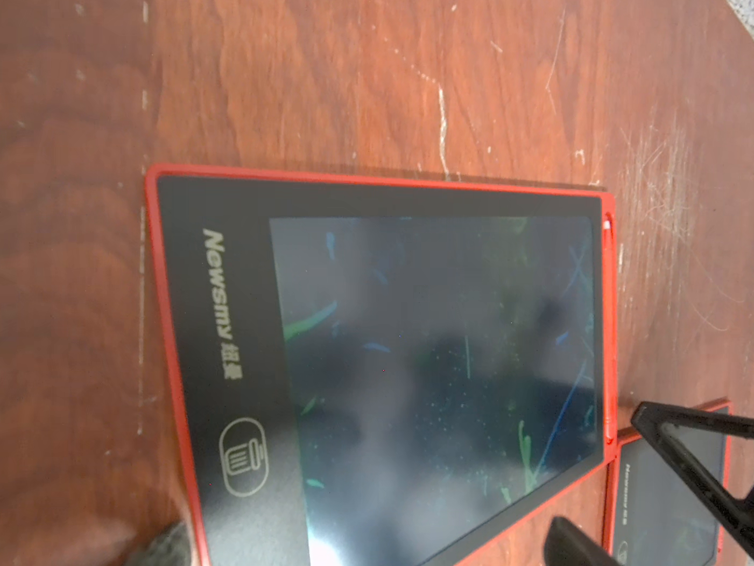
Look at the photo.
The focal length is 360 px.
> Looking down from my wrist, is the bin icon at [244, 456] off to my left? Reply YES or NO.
YES
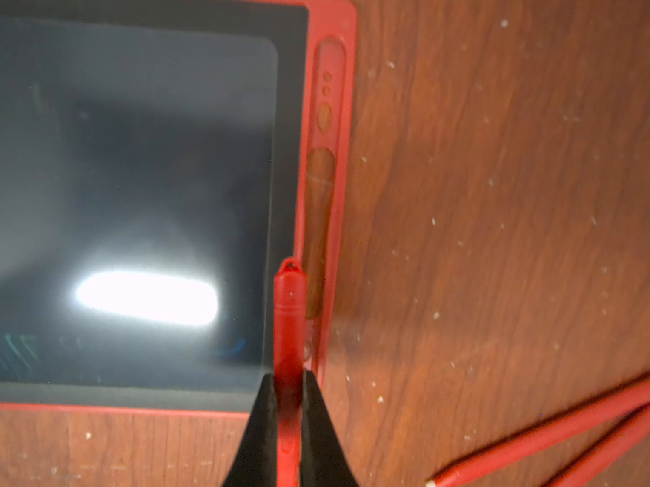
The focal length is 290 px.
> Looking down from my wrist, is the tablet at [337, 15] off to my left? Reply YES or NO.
NO
